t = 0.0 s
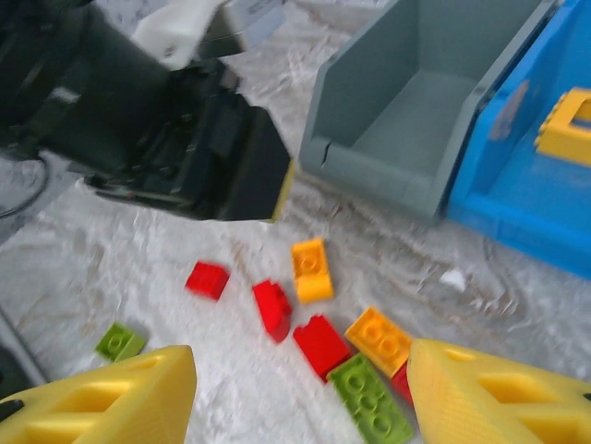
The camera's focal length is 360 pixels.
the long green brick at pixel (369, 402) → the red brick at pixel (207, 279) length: 19cm
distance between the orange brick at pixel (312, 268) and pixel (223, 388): 13cm
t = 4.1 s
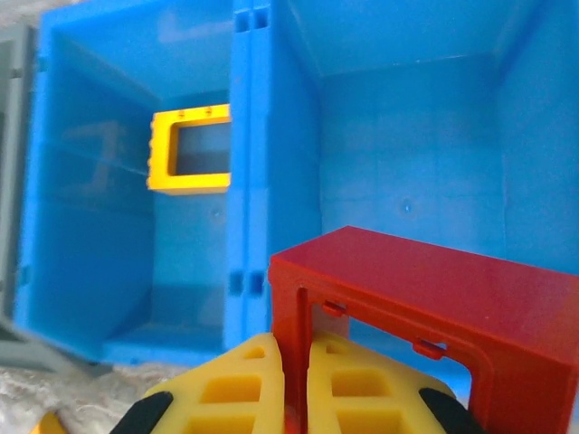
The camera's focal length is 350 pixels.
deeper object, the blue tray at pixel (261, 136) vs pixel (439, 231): pixel (439, 231)
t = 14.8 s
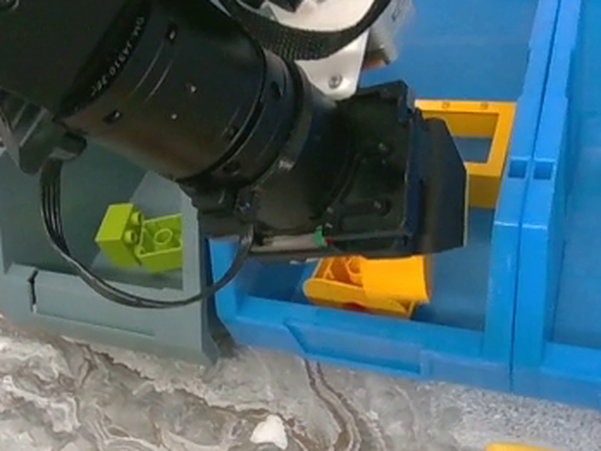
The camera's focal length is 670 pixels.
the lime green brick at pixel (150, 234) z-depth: 46cm
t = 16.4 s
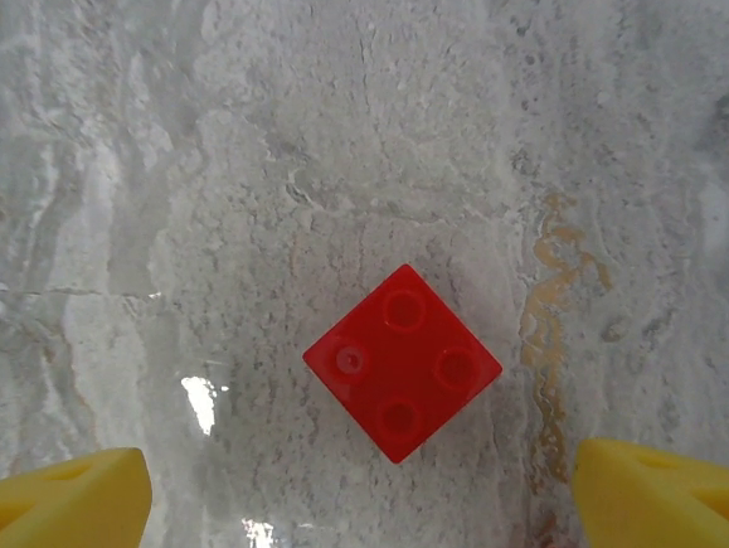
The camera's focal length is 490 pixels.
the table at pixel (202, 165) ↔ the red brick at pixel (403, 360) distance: 8cm
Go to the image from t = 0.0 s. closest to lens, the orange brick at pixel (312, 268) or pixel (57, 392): pixel (57, 392)
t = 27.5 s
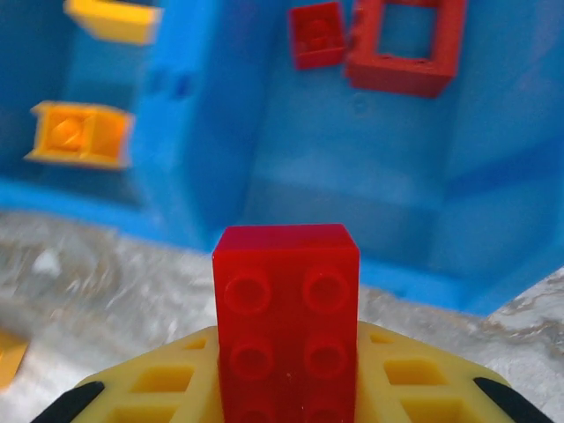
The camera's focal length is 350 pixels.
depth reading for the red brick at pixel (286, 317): 7cm
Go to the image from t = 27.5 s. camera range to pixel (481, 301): 15cm
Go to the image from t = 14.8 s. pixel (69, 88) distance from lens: 16cm
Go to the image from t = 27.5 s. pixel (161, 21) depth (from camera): 13cm
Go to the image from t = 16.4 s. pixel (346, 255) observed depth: 13cm
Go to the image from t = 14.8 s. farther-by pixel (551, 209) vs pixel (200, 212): 4cm
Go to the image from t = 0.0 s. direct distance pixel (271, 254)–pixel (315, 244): 6cm
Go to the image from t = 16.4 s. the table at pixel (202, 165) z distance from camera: 13cm
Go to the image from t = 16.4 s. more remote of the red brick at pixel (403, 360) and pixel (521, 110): pixel (521, 110)
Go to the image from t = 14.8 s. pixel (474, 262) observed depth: 40cm
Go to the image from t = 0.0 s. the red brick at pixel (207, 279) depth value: 35cm
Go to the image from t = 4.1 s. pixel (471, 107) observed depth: 25cm
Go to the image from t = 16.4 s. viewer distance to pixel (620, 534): 8cm
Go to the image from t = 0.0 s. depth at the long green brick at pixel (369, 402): 26cm
